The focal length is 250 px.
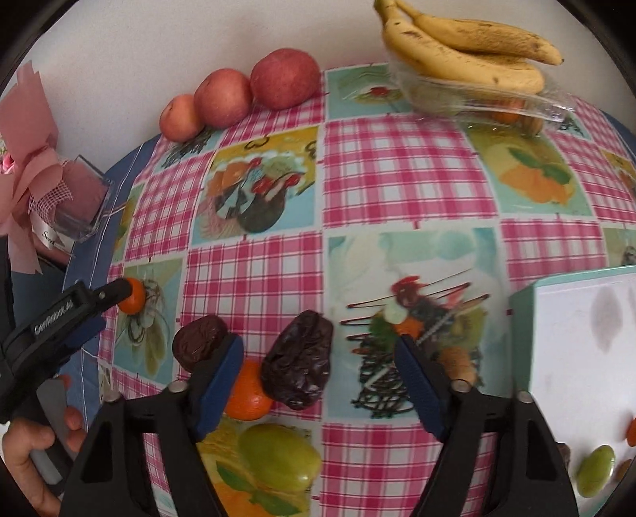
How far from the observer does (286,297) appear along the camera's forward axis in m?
0.160

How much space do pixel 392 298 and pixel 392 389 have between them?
0.180ft

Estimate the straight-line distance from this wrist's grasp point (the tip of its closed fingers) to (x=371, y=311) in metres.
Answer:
0.037

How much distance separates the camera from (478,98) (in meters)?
0.120

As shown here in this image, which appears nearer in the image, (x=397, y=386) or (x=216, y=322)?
(x=397, y=386)

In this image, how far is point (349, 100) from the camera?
21.0 centimetres

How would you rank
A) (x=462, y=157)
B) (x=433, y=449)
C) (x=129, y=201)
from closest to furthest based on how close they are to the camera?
(x=433, y=449) < (x=462, y=157) < (x=129, y=201)

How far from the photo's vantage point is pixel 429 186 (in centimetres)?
14.9

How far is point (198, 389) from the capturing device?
0.231 ft

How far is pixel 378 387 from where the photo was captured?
12.9cm

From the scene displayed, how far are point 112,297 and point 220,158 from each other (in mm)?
172

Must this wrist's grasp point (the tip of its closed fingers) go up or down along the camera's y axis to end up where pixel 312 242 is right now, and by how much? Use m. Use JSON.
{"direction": "up", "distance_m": 0.057}

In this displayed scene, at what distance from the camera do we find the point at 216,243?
188mm

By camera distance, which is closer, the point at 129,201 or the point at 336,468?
the point at 336,468

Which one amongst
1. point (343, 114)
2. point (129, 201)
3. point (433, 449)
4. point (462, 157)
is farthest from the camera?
point (129, 201)

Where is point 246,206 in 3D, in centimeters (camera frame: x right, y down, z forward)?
(-5.8, -5.5, 18.8)

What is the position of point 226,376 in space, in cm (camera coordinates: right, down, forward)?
(-3.7, 4.2, 8.8)

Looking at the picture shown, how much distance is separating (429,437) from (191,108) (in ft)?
1.325

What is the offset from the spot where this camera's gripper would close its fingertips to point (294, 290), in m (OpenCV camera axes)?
(-0.016, -0.025, 0.030)

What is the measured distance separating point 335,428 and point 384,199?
0.498 ft

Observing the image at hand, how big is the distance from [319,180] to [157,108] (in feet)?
1.172

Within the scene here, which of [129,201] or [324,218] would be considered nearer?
[324,218]

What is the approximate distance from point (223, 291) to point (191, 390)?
0.112 meters

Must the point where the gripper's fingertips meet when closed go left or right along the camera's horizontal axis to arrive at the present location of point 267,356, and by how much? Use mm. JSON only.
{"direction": "left", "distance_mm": 28}

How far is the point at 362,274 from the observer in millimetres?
149

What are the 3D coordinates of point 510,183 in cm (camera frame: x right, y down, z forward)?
(14.6, -6.7, 13.2)

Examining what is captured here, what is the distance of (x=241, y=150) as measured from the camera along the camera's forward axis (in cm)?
21.7
